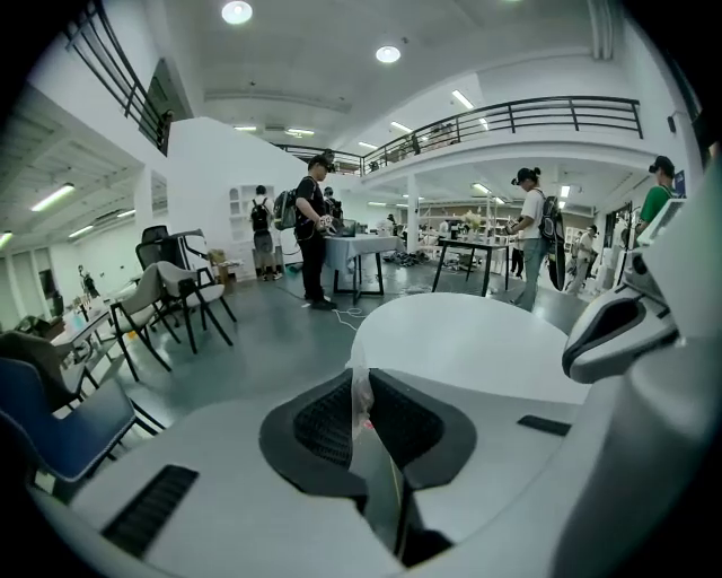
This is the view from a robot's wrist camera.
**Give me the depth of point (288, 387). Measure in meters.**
Estimated at 0.96 meters.

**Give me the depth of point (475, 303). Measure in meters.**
Estimated at 0.49 meters.

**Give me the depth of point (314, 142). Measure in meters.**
Estimated at 7.27 meters.

